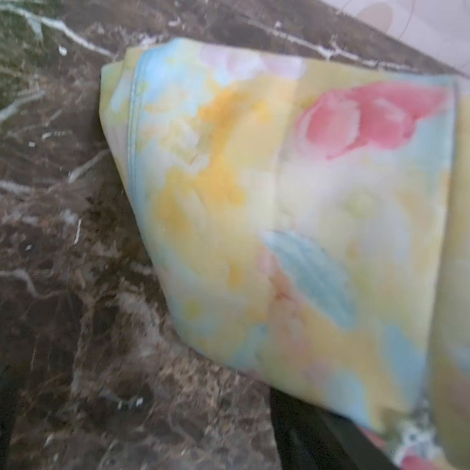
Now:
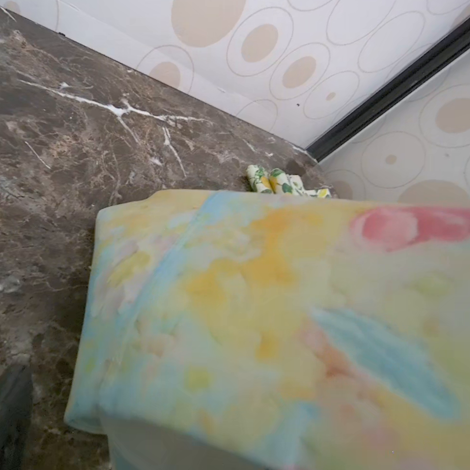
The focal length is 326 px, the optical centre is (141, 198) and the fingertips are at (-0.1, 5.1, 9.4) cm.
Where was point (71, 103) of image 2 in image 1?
[283, 42]
